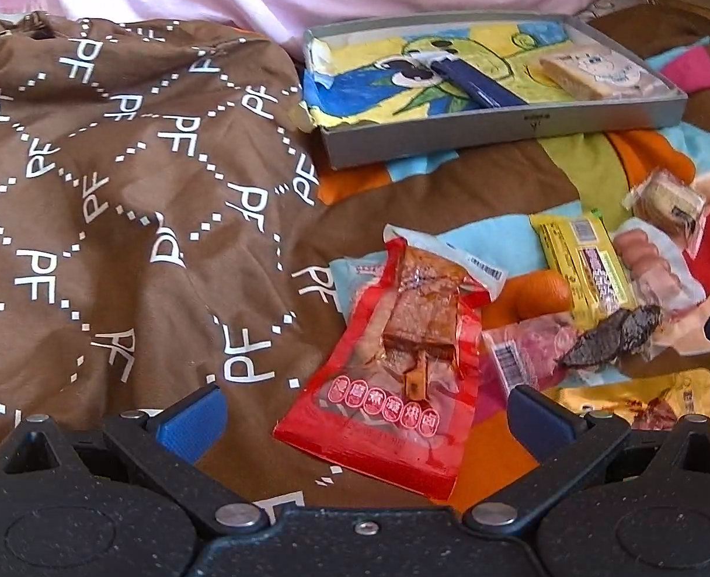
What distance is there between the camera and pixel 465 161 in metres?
0.33

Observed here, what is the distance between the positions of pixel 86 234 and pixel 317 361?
160 mm

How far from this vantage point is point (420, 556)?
0.05 m

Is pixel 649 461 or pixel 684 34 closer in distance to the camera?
pixel 649 461

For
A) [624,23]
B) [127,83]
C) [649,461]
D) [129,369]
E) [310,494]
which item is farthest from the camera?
[624,23]

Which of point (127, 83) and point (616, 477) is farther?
point (127, 83)

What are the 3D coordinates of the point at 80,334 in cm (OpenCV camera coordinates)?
(-14.5, 2.4, 19.7)

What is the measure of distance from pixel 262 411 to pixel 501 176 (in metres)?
0.24

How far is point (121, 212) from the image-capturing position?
0.21 metres

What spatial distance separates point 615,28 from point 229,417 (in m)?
0.59

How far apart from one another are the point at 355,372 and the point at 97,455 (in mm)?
131

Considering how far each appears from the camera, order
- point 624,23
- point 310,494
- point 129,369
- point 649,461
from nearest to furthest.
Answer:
point 649,461 → point 310,494 → point 129,369 → point 624,23

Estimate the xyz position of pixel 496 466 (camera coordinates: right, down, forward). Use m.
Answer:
(0.064, 0.082, 0.181)

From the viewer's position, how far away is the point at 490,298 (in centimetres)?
24.4

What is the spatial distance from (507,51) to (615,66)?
0.456 ft

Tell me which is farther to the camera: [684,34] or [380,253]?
[684,34]

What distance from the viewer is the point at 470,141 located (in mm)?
319

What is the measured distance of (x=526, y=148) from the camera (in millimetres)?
322

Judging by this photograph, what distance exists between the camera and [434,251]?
25.4cm

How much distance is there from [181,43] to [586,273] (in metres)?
0.38

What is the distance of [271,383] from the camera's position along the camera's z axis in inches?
8.03

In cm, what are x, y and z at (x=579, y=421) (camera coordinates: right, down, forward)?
(5.8, 3.5, 9.9)

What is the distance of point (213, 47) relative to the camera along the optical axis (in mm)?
279
